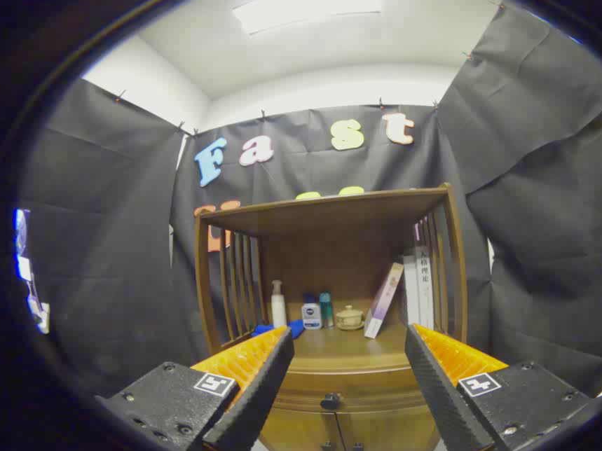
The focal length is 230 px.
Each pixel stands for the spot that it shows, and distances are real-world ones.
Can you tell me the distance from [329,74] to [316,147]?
0.973m

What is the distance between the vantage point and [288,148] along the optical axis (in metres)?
1.238

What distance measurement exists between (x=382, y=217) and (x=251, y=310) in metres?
0.509

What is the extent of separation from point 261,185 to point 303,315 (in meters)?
0.827

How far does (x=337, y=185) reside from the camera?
112.3 cm

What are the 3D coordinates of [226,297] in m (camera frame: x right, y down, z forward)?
(-0.205, 0.210, 0.545)

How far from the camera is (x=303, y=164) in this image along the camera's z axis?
1.193 metres

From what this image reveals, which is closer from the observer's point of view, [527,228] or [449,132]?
[527,228]

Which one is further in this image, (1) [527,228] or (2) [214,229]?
(2) [214,229]

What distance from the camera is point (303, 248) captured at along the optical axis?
75.1 centimetres

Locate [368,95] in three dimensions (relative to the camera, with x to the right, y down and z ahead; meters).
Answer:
(0.394, -1.049, 1.266)

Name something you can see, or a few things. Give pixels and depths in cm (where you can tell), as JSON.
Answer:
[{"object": "thin book leaning", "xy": [384, 300], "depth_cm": 50.4}, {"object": "teal tube-shaped bottle", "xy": [326, 309], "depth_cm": 66.5}, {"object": "blue cloth", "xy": [298, 328], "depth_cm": 63.6}, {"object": "brown wooden cabinet", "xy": [347, 417]}, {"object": "slim white pump bottle", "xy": [278, 304], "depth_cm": 68.8}, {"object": "drawer", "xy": [347, 388], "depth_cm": 31.3}]

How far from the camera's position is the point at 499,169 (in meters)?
0.606

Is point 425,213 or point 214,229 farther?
point 214,229

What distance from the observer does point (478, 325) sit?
705 mm

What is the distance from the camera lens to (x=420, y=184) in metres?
1.001

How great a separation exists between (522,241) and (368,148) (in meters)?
0.932

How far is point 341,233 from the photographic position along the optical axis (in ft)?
2.391
